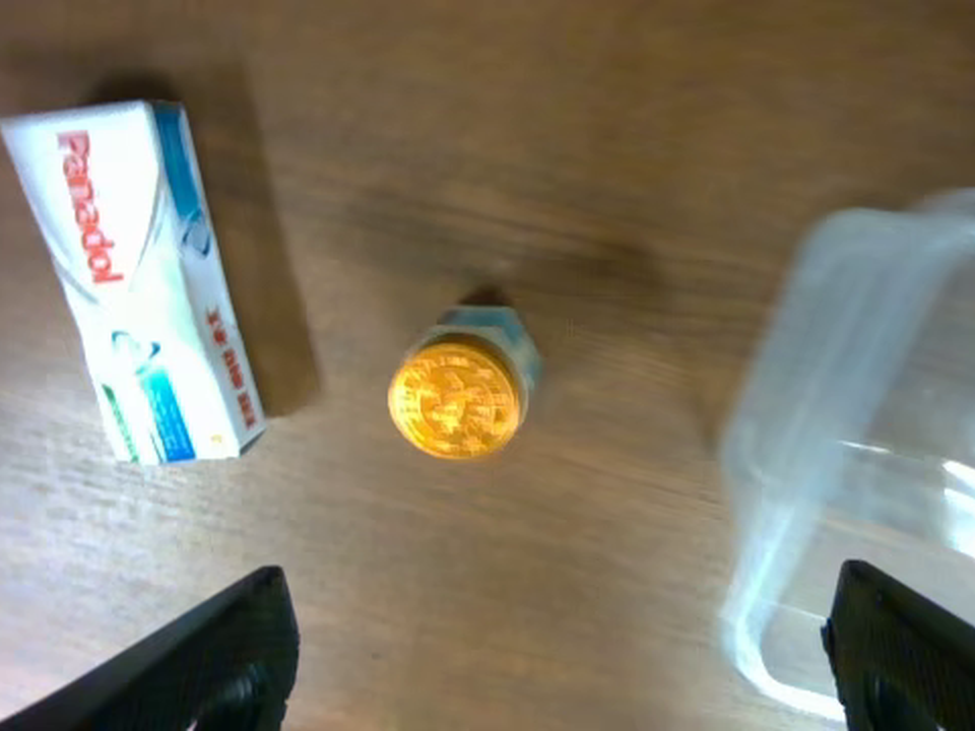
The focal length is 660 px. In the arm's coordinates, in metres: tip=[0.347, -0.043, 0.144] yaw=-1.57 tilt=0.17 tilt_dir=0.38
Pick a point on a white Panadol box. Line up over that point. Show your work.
White Panadol box: pixel (104, 159)
Where the gripper would land: (593, 334)
Error right in the picture ≈ -0.155 m
Error up in the picture ≈ 0.061 m
Picture right, in the arm's axes = (cos(yaw), sin(yaw)) = (cos(-1.57), sin(-1.57)) = (0.001, -1.000)
Picture up, in the arm's axes = (-sin(yaw), cos(yaw)) = (1.000, 0.001)
Move = error right × picture right + error up × picture up = -0.155 × (0.001, -1.000) + 0.061 × (1.000, 0.001) = (0.061, 0.155) m
Target = tip + move = (0.347, -0.043) + (0.061, 0.155) = (0.408, 0.112) m
Length of the move = √(0.061² + 0.155²) = 0.167 m
Lined up before the move (within 0.02 m)? 0.167 ≥ 0.02, so no
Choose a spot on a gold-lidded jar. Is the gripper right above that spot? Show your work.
Gold-lidded jar: pixel (466, 378)
Where the gripper would land: (593, 334)
Error right in the picture ≈ -0.037 m
Error up in the picture ≈ -0.001 m
Picture right, in the arm's axes = (cos(yaw), sin(yaw)) = (cos(-1.57), sin(-1.57)) = (0.001, -1.000)
Picture up, in the arm's axes = (-sin(yaw), cos(yaw)) = (1.000, 0.001)
Move = error right × picture right + error up × picture up = -0.037 × (0.001, -1.000) + (-0.001) × (1.000, 0.001) = (-0.001, 0.037) m
Target = tip + move = (0.347, -0.043) + (-0.001, 0.037) = (0.346, -0.006) m
Length of the move = √((-0.001)² + 0.037²) = 0.037 m
Lined up (within 0.02 m)? 0.037 ≥ 0.02, so no
